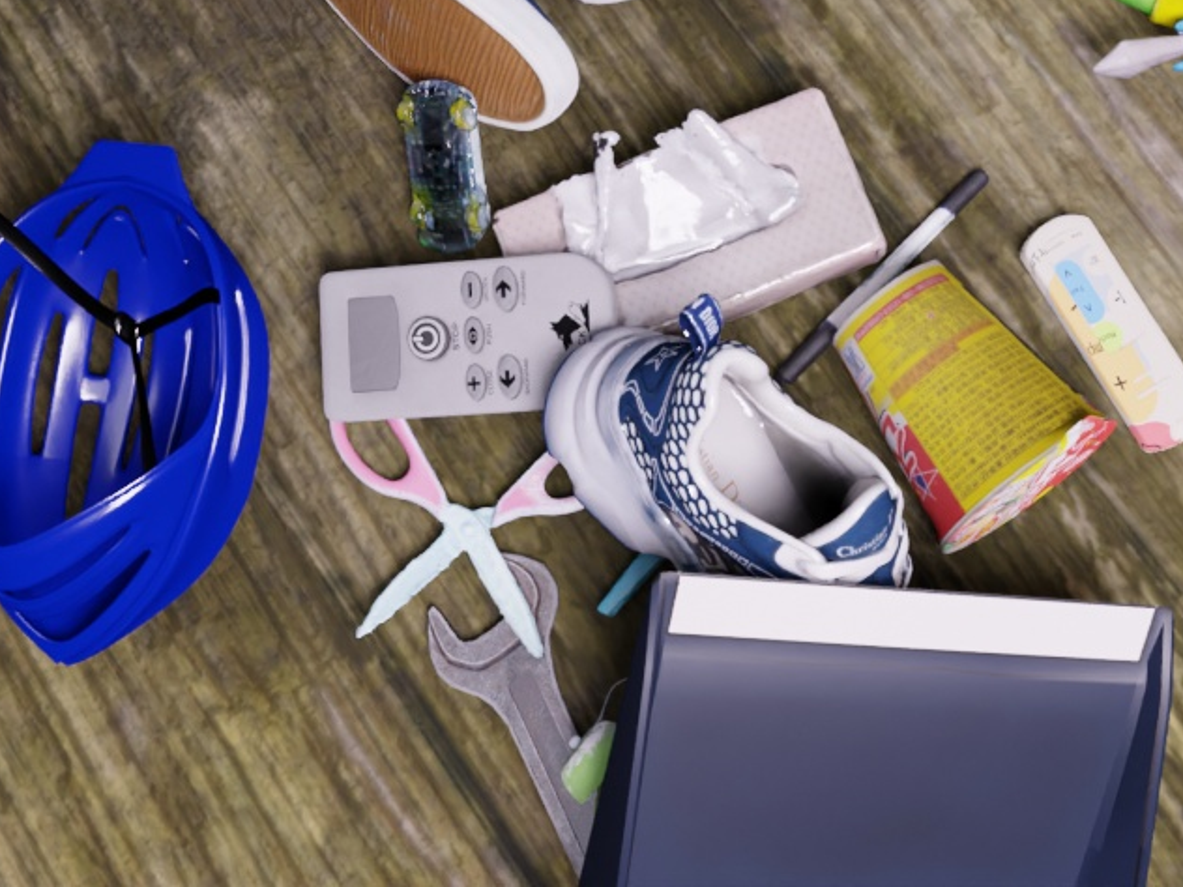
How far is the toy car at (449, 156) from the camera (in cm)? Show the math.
Edges: (432, 78), (458, 254)
Real size parallel to the image plane ≈ 9.0 cm
Apparent size = √((458 - 432)² + (254 - 78)²) = 178 px
Focal length ≈ 1720 px
Depth = focal length · real size / apparent size = 1720 · 9.0 / 178 = 87.0 cm
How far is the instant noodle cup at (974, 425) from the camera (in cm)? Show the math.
Edges: (869, 300), (1041, 498)
Real size parallel to the image plane ≈ 12.4 cm
Apparent size = √((1041 - 869)² + (498 - 300)²) = 262 px
Depth = focal length · real size / apparent size = 1720 · 12.4 / 262 = 81.4 cm
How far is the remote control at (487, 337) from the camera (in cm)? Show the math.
Edges: (319, 343), (617, 318)
Real size parallel to the image plane ≈ 14.4 cm
Apparent size = √((617 - 319)² + (343 - 318)²) = 299 px
Depth = focal length · real size / apparent size = 1720 · 14.4 / 299 = 82.8 cm
